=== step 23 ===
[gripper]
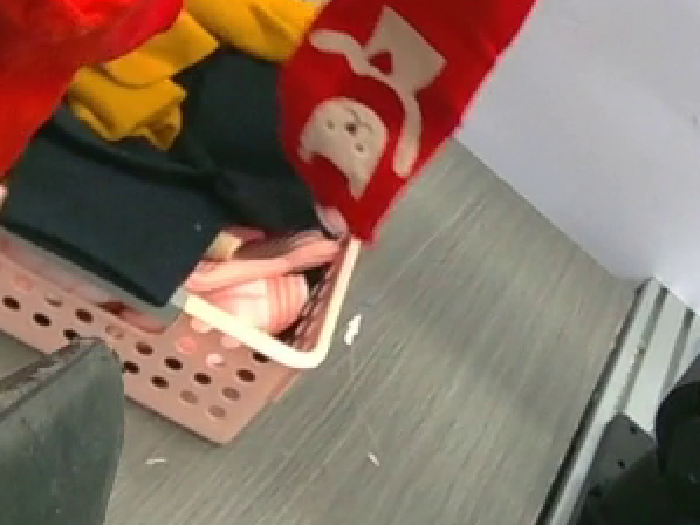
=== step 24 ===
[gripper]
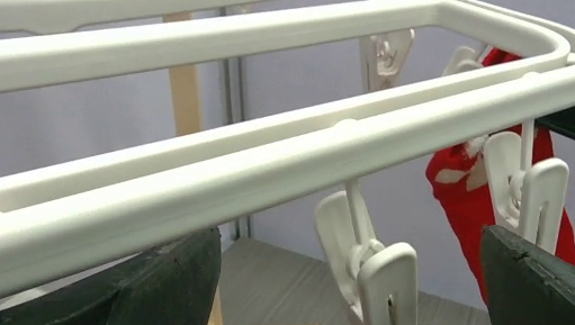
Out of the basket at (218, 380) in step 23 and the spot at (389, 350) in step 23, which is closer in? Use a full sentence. Of the two, the basket at (218, 380) in step 23 and the spot at (389, 350) in step 23, the one nearest the camera is the basket at (218, 380) in step 23.
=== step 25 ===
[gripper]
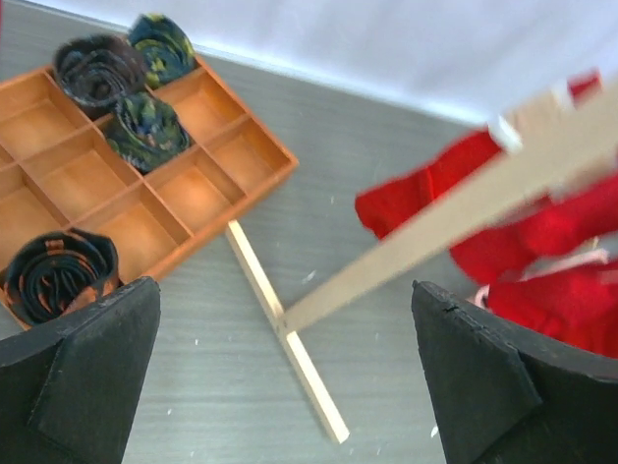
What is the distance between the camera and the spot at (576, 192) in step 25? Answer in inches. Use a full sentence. Judging by eye, the spot at (576, 192) in step 25 is 10.8 inches from the camera.
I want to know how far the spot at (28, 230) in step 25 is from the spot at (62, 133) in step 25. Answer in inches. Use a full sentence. Going straight from the spot at (28, 230) in step 25 to the spot at (62, 133) in step 25 covers 4.8 inches.
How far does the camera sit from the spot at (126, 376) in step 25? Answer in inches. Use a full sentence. The scene depth at the spot at (126, 376) in step 25 is 4.5 inches.
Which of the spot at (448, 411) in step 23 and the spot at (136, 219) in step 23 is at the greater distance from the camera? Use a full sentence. When the spot at (448, 411) in step 23 and the spot at (136, 219) in step 23 are compared by camera distance, the farther is the spot at (448, 411) in step 23.
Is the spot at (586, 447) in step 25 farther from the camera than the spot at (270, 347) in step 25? nope
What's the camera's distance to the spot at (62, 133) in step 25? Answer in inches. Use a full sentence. The spot at (62, 133) in step 25 lies at roughly 18.5 inches from the camera.
